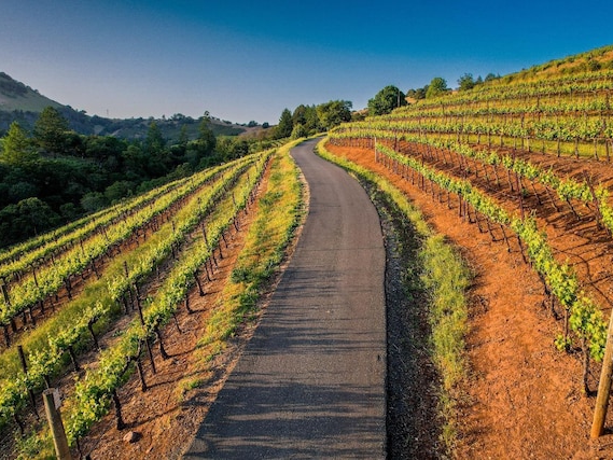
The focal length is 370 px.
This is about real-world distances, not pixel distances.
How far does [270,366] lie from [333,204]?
17724 millimetres

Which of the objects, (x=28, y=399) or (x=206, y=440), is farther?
(x=28, y=399)

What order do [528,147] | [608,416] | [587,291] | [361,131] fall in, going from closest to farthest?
[608,416] → [587,291] → [528,147] → [361,131]

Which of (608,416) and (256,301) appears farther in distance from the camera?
(256,301)

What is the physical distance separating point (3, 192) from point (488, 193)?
70437 mm

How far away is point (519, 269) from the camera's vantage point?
13.2 meters

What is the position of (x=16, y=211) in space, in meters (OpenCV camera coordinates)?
(-40.23, -2.55, 51.05)

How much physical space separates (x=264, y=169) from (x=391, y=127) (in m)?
19.2

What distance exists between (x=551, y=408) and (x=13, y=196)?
243ft

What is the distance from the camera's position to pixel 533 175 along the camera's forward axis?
1756 cm

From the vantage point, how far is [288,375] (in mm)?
9984

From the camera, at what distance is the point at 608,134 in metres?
20.0

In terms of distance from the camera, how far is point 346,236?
2008cm

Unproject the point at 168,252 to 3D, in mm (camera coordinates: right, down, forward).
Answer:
(-8858, 1452, 23647)

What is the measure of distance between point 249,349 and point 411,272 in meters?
7.71

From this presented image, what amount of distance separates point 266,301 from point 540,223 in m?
12.3

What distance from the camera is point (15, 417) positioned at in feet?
35.0

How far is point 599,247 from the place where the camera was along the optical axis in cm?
1239

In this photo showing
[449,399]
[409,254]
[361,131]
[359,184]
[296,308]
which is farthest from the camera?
[361,131]

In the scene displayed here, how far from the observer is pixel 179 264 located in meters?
21.6

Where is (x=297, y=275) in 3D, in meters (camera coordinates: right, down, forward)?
(-0.37, 1.95, 15.91)

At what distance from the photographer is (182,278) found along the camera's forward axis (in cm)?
1581

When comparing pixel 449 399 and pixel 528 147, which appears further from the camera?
pixel 528 147
